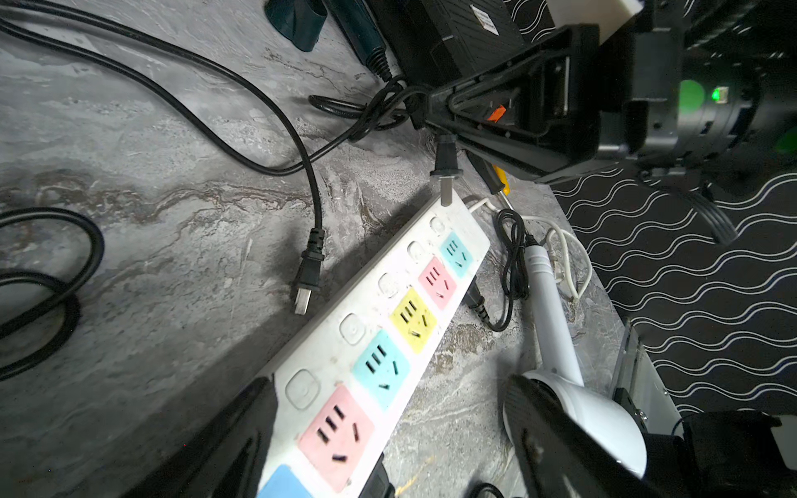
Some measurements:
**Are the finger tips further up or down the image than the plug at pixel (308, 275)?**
down

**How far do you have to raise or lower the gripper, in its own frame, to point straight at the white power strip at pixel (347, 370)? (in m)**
down: 0.051 m

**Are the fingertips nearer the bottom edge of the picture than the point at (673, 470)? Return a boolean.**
false

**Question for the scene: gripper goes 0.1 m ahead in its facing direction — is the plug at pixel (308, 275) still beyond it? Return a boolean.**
false

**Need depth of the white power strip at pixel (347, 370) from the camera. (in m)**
0.162 m

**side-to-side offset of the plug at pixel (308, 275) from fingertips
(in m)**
left: 0.054 m

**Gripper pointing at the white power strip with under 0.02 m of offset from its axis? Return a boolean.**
false

